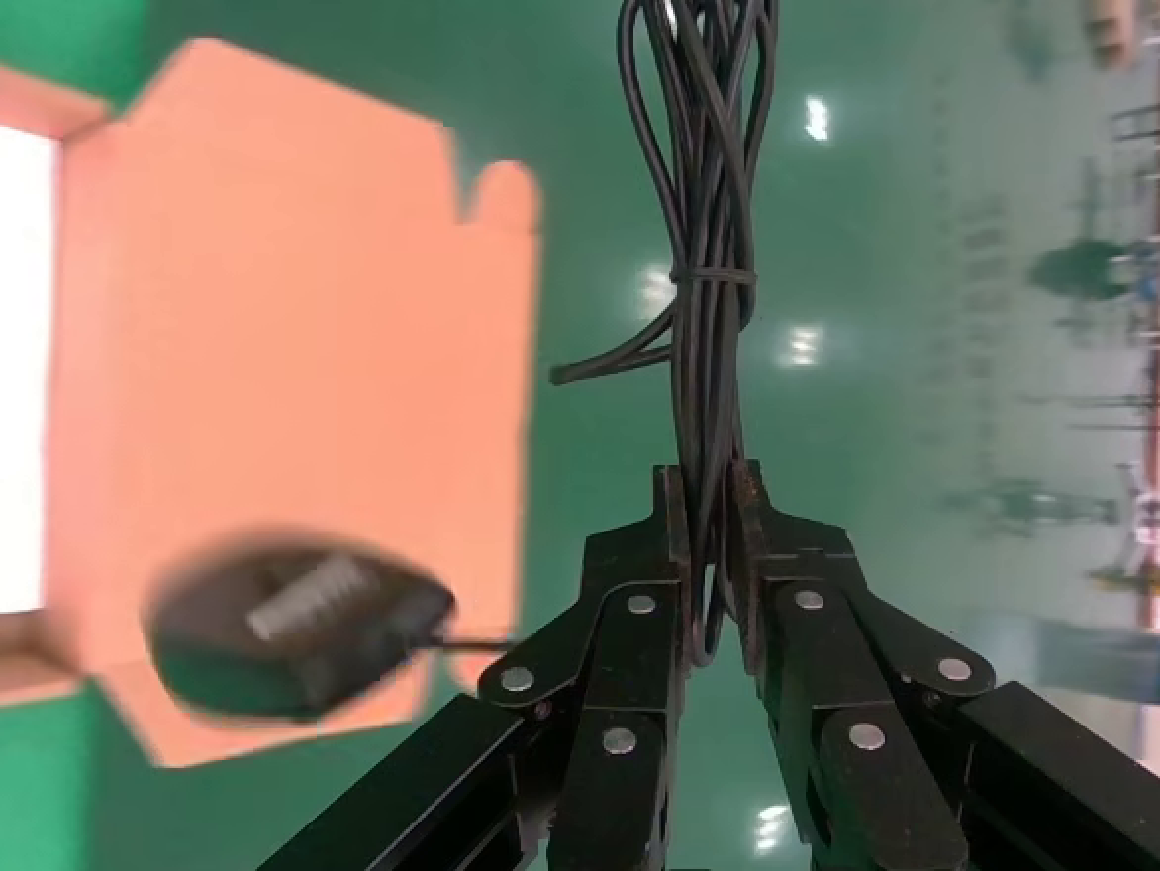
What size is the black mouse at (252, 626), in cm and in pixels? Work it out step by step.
Real size ≈ 15.9 cm
Endpoints: (145, 626), (444, 626)
Size in pixels = 444 − 145 = 299 px
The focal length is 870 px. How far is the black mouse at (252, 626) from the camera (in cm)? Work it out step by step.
Distance = focal length × real size ÷ size in pixels = 870 × 15.9 ÷ 299 = 46.3 cm
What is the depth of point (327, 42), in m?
0.456
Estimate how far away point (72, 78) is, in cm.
36.4
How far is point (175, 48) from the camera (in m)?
0.395
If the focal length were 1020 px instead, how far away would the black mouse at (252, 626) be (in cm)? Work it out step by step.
Distance = focal length × real size ÷ size in pixels = 1020 × 15.9 ÷ 299 = 54.2 cm
